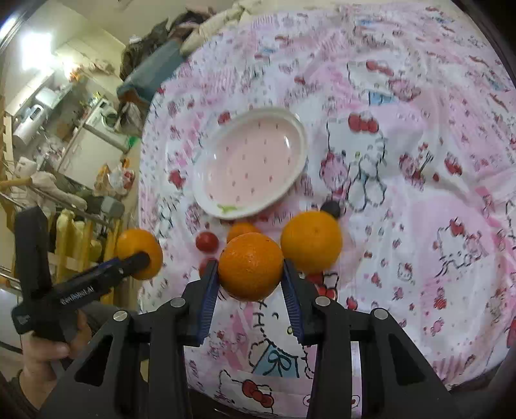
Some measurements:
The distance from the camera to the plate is 30.6 cm.
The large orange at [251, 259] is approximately 3.5 cm in width.
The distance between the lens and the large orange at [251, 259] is 10.2 cm.
